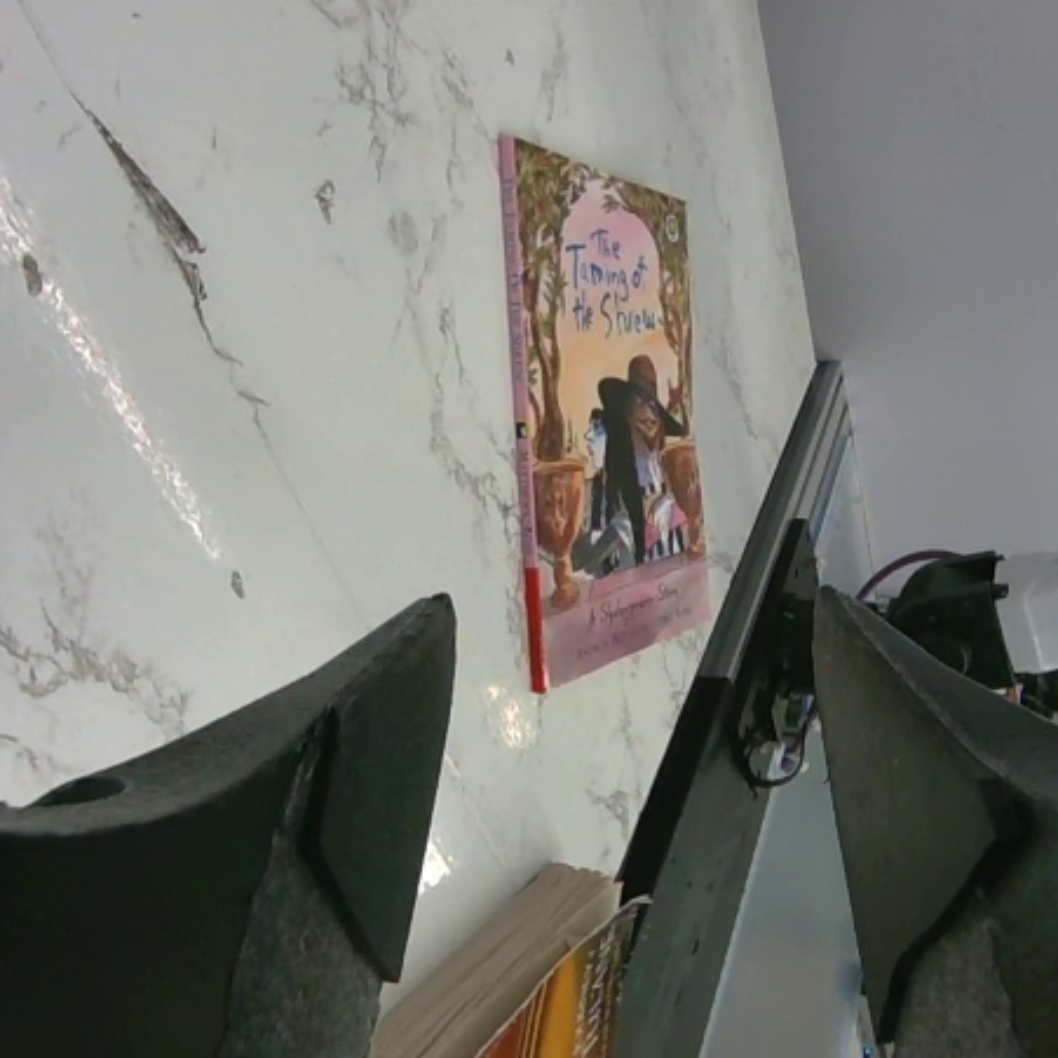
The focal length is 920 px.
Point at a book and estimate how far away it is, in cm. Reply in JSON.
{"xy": [594, 242], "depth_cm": 36.3}
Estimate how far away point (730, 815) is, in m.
0.526
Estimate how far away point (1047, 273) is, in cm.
70.7
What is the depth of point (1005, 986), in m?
0.072
